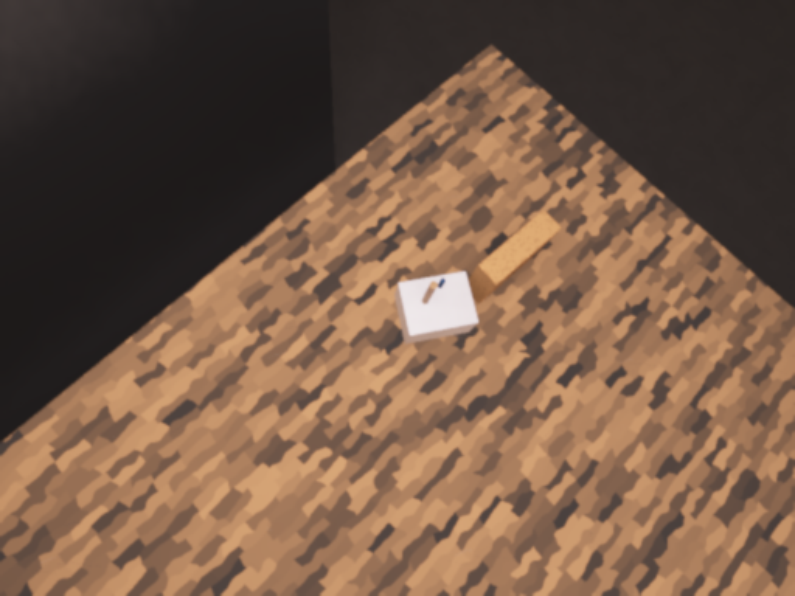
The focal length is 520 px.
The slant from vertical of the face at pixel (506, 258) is 90°.
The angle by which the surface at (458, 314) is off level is 0°.
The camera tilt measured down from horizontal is 73°.
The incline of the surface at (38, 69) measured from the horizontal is 90°.
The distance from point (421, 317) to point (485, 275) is 7.3 cm.
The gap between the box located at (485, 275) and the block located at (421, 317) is 0.5 cm.
